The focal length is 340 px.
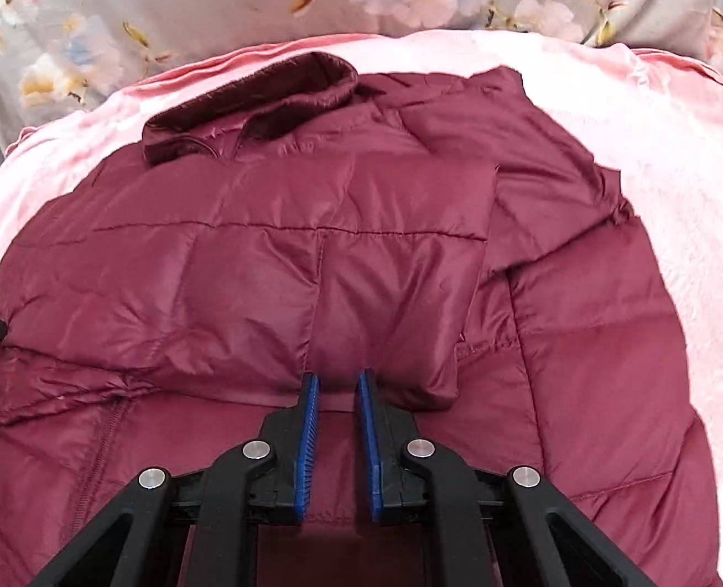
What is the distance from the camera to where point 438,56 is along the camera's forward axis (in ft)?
1.124

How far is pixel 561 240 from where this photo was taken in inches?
5.02

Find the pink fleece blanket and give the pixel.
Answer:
(684, 205)

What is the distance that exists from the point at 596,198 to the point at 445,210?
3.63 inches

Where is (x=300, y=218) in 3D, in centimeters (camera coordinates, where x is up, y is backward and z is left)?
(2.9, -12.8, 2.3)

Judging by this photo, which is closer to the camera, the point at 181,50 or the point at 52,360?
the point at 52,360

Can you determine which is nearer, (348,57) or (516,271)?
(516,271)

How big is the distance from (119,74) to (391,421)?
0.721 metres

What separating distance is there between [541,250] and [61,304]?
0.751 feet

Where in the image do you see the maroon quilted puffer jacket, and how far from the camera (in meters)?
[241,282], 0.118 meters

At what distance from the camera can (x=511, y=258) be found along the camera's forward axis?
0.413 ft

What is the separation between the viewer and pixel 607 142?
0.203 m

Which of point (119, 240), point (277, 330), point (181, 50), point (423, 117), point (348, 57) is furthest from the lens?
point (181, 50)

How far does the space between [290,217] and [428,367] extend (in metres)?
0.076

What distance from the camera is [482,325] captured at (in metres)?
0.114

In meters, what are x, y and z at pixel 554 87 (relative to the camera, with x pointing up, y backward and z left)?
(0.221, -0.276, -0.211)

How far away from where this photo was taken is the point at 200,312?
11.9 centimetres

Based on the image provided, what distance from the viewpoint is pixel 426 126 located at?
6.84 inches

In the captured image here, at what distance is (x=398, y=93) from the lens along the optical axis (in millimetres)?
202
